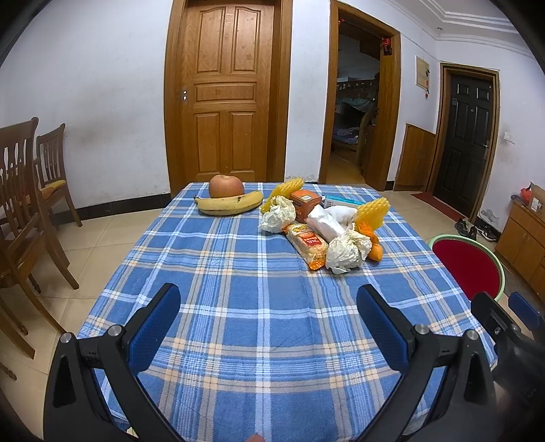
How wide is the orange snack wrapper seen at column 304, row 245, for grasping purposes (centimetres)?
Probably around 4.1cm.
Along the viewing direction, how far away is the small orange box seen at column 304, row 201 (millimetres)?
Roughly 362mm from the viewpoint.
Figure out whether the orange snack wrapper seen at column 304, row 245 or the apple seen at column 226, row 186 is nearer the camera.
The orange snack wrapper is closer.
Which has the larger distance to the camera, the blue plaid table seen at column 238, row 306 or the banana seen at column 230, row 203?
The banana is more distant.
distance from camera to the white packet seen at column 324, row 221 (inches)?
Approximately 12.2in.
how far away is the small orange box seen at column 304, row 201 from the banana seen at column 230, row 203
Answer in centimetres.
13.9cm or so.
